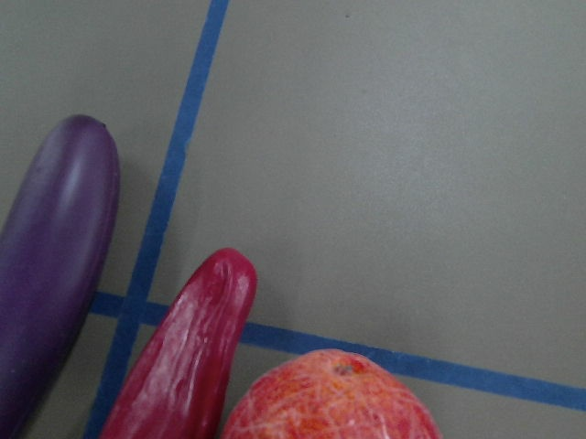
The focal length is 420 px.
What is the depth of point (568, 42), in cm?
25.1
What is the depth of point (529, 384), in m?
0.20
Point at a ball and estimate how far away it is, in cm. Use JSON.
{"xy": [334, 397], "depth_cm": 13.0}
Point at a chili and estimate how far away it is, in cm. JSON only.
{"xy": [183, 357], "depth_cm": 16.4}
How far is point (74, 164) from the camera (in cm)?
17.8
